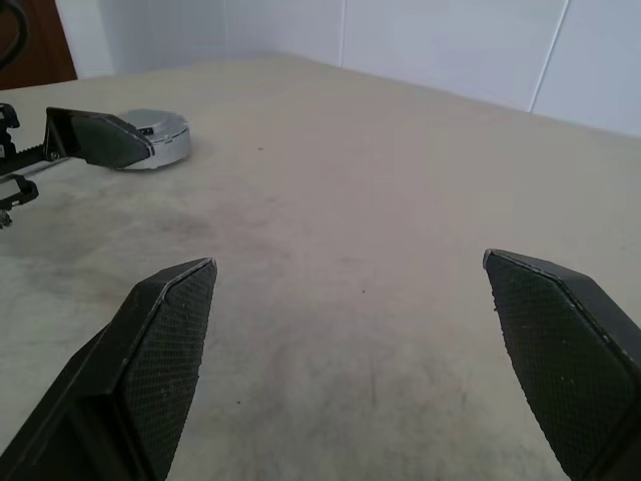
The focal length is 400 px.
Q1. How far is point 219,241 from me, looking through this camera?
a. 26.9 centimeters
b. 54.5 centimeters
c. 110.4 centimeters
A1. a

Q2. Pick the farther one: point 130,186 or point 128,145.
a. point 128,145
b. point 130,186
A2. b

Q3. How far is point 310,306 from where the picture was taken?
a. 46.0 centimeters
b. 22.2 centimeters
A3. b

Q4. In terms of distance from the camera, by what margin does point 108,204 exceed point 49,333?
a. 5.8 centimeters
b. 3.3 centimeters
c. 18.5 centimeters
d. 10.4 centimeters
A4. d

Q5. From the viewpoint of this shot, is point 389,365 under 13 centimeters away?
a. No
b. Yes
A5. a

